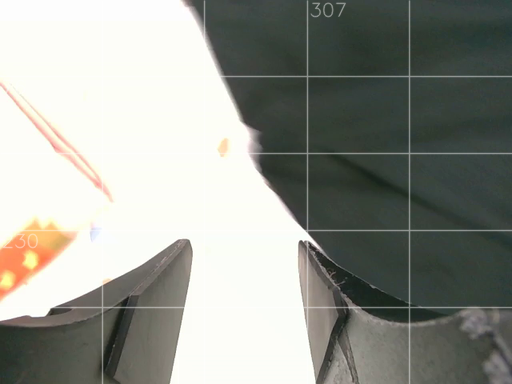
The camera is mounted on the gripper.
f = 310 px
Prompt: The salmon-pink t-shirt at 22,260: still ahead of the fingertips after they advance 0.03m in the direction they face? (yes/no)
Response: No.

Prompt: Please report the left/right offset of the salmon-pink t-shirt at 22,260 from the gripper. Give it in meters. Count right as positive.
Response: -0.143

